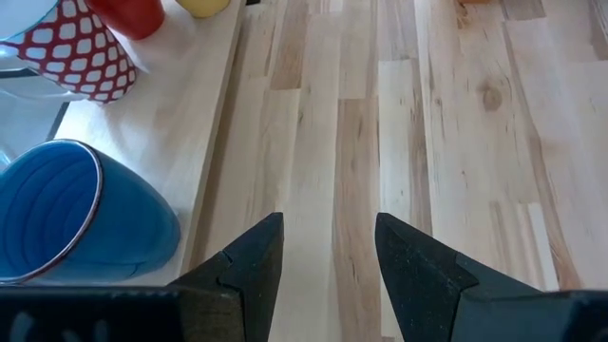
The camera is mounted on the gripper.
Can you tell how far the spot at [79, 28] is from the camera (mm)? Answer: Approx. 275 millimetres
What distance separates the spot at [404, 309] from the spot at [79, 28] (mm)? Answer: Approx. 344 millimetres
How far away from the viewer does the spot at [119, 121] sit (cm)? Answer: Approx. 33.3 centimetres
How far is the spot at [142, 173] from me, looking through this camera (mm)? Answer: Approx. 298 millimetres
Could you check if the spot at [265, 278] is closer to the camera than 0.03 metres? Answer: No
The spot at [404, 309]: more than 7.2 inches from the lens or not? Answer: No
